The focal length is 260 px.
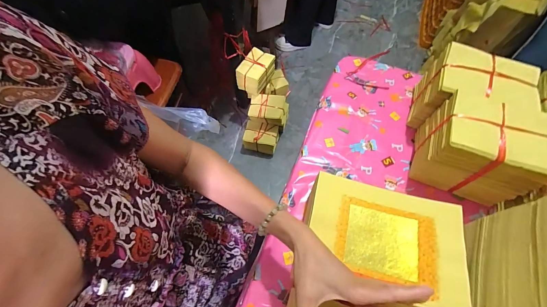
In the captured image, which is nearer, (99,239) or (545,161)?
(99,239)

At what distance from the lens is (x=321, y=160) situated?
54.1 cm

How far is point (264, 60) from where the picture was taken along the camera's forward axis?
46.04 inches

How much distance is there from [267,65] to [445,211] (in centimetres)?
95.0

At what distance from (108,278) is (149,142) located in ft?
0.515

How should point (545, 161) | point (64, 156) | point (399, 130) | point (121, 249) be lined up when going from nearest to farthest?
point (64, 156) → point (121, 249) → point (545, 161) → point (399, 130)

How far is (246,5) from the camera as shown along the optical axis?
128.5 cm

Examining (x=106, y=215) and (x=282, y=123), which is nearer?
(x=106, y=215)

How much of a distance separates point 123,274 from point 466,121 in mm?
514

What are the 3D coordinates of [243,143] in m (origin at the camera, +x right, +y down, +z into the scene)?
(-0.156, -0.054, 1.368)

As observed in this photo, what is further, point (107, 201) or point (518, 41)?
point (518, 41)

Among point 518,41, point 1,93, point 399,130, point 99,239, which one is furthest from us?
point 518,41

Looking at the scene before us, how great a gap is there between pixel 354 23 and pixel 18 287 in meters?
1.995

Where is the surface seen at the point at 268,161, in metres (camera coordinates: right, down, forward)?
(-0.024, 0.040, 1.358)

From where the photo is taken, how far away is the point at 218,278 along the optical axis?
1.866 feet

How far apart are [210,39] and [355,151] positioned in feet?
3.857

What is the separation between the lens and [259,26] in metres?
1.332

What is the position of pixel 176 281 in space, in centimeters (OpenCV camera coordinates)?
(-16.6, 21.9, 44.4)

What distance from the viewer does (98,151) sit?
22.9 cm

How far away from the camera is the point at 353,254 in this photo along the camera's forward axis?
38.1 cm

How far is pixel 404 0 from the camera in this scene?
1.922 m

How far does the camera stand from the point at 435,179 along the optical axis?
49.5 centimetres

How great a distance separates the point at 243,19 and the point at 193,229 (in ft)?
4.038
